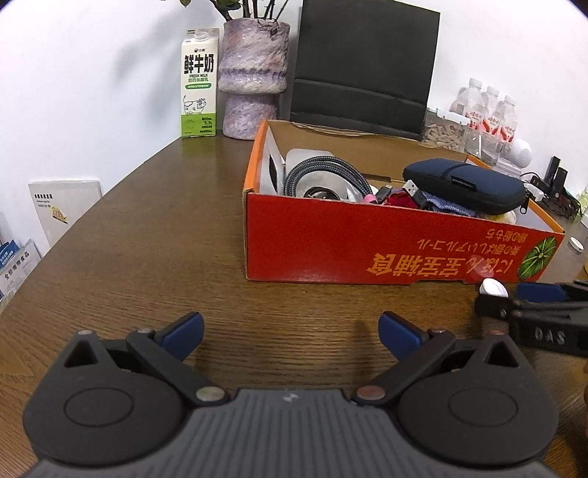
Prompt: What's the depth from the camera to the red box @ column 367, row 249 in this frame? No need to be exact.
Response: 7 inches, roughly.

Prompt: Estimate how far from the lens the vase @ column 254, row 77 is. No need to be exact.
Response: Estimated at 16 inches.

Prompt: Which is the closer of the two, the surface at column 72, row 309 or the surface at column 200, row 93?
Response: Should be the surface at column 72, row 309.

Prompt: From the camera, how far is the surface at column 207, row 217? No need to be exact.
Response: Looks like 11 inches.

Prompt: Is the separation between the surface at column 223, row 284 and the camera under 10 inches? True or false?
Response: true

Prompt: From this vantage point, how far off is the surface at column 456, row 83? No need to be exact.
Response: Depth: 19 inches.

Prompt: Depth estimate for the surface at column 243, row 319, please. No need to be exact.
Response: Around 7 inches.

